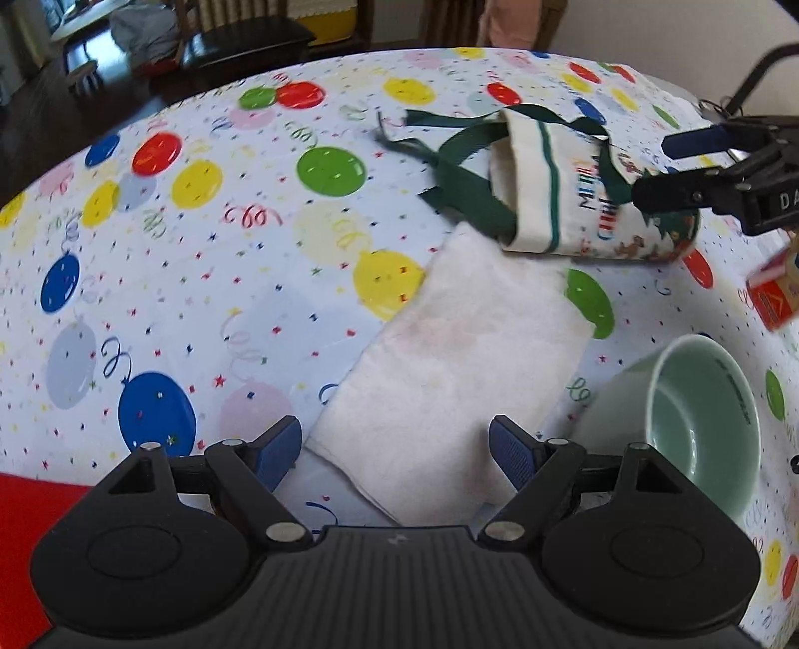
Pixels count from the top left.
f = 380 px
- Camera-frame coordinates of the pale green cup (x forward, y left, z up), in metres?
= (0.142, -0.144, -0.033)
